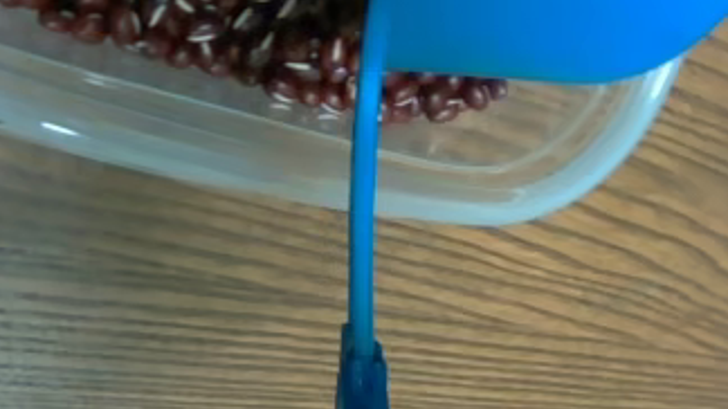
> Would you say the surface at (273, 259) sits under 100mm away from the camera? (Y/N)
N
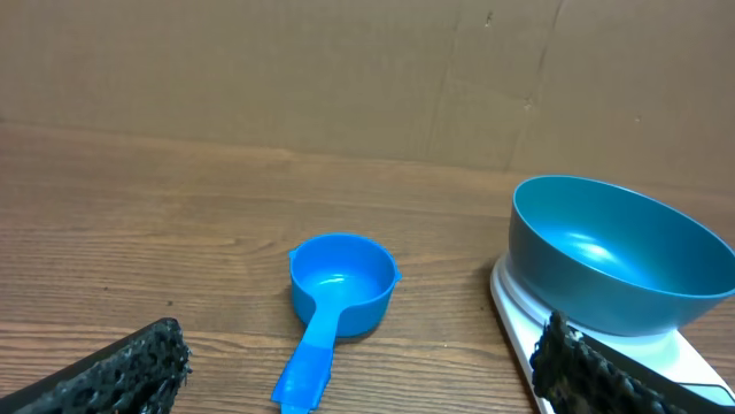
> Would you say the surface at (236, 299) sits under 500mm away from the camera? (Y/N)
Y
